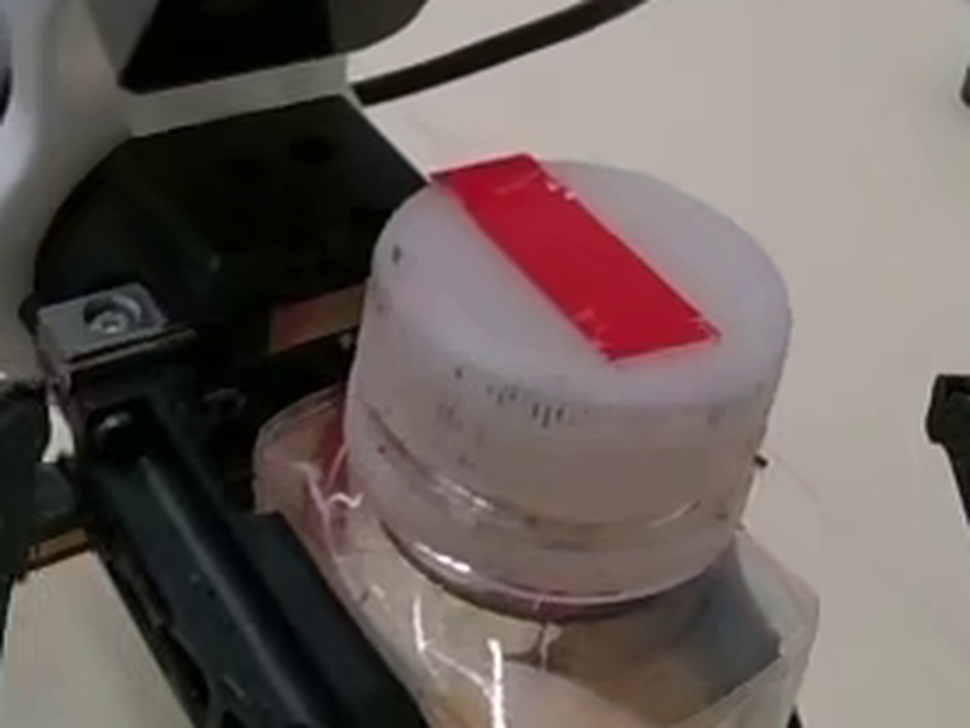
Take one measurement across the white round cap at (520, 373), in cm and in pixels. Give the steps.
Real size ~ 3.5 cm
Edge pixels: (361, 342), (766, 423)
Size in pixels = sqrt((766 - 361)**2 + (423 - 342)**2) = 413 px
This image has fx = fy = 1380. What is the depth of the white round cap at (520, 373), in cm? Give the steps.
Depth = focal length * real size / size in pixels = 1380 * 3.5 / 413 = 11.7 cm
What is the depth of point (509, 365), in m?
0.11
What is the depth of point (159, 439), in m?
0.15
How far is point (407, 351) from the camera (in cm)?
11.6
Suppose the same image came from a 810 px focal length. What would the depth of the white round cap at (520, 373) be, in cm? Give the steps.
Depth = focal length * real size / size in pixels = 810 * 3.5 / 413 = 6.9 cm
